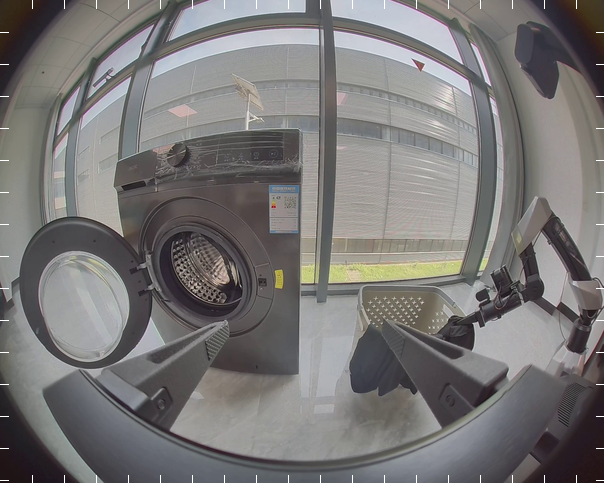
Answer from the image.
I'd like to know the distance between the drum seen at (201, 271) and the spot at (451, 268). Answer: Around 1.922m.
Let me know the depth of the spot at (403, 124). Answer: Around 0.852m.
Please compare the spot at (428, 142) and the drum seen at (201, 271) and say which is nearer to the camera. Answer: The drum seen at (201, 271).
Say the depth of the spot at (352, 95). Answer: Around 0.796m.
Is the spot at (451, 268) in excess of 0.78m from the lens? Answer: Yes.
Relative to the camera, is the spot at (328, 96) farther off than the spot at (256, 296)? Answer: Yes.
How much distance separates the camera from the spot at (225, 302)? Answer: Around 0.511m.
